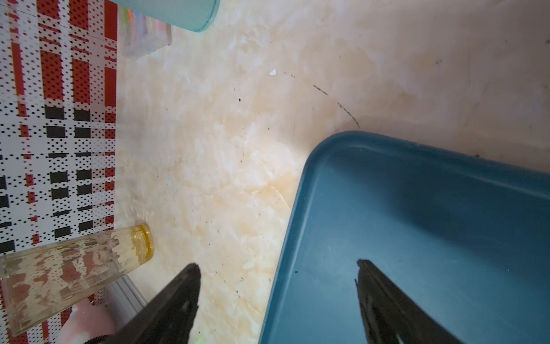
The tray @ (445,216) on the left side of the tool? no
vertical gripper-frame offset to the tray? up: 15mm
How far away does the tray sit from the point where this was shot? 112mm
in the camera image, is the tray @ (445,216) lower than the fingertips no
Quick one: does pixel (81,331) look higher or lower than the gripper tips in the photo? lower
